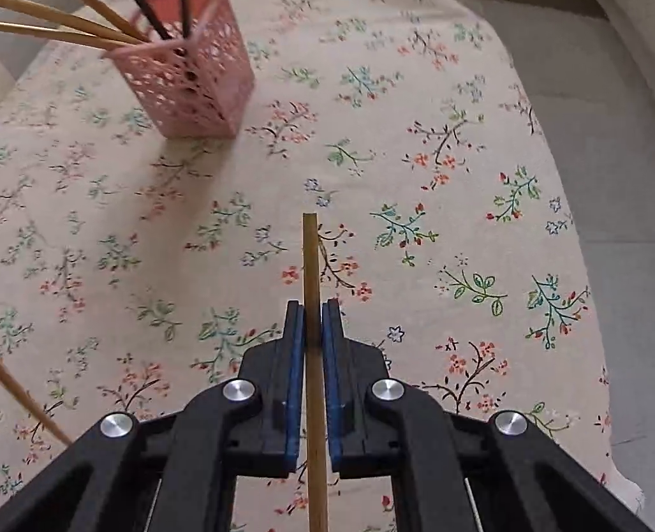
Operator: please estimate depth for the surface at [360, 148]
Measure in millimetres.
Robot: 279 mm
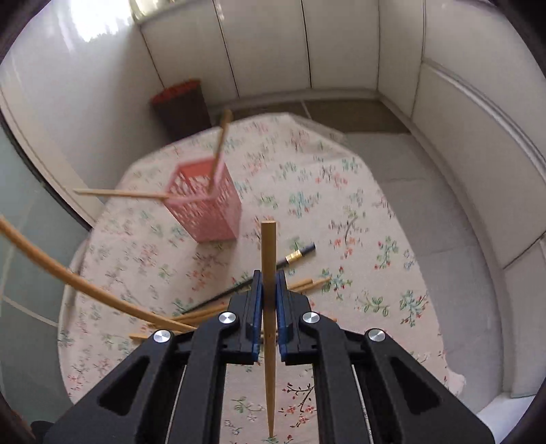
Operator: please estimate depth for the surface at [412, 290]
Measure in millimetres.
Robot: 221 mm
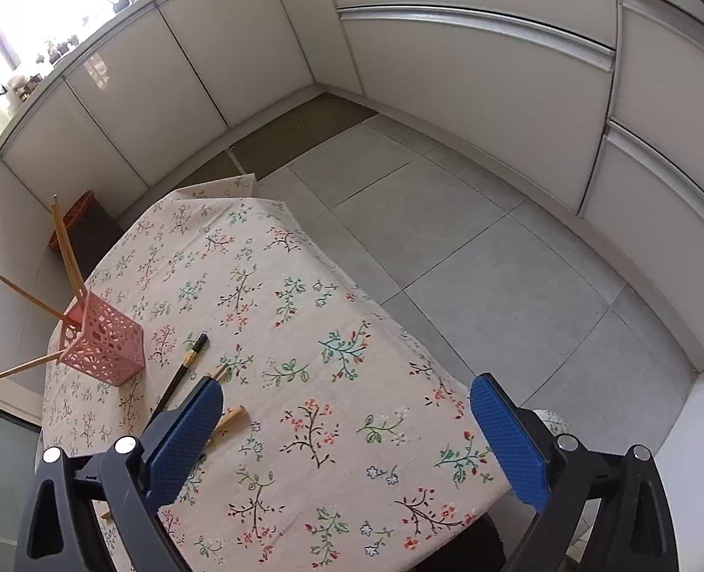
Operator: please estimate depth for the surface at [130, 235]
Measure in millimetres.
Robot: 453 mm
